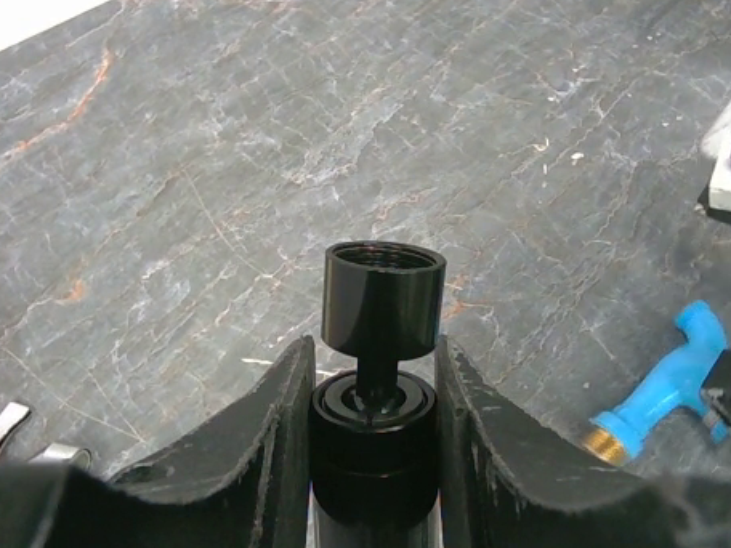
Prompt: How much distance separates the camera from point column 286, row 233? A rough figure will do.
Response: 423mm

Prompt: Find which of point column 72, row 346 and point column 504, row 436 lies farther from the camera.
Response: Point column 72, row 346

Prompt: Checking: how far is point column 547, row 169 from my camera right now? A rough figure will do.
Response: 412mm

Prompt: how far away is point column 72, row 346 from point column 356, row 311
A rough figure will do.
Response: 354mm

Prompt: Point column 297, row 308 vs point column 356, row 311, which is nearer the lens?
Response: Point column 356, row 311

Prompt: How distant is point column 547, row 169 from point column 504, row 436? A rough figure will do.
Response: 354mm

